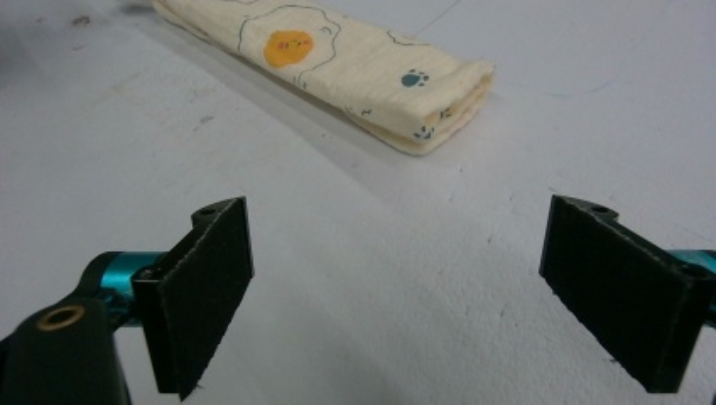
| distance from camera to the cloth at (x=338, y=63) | 21.5 centimetres. |
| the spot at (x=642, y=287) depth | 7.0 centimetres. |
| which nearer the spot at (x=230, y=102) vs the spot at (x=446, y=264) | The spot at (x=446, y=264). |
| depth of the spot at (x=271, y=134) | 22.3 centimetres. |
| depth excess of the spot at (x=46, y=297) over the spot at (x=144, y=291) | 11.2 centimetres. |
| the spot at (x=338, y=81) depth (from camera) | 20.0 centimetres. |
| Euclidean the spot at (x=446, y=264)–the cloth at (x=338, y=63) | 13.1 centimetres. |
